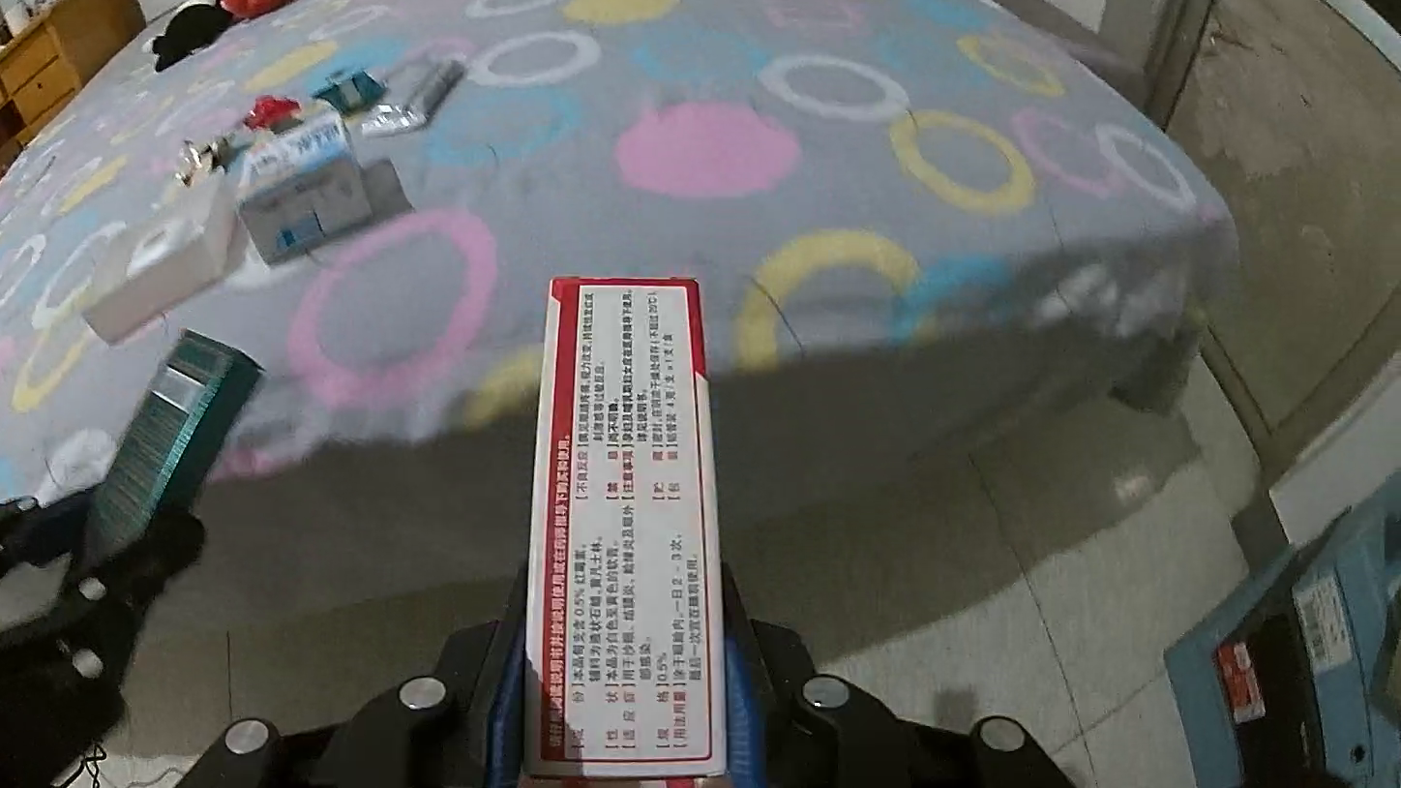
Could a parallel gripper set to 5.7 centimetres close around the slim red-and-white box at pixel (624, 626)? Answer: Yes
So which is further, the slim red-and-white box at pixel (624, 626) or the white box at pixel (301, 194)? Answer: The white box
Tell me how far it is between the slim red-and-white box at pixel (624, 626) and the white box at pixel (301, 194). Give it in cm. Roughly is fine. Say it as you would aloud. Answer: Twenty-six centimetres
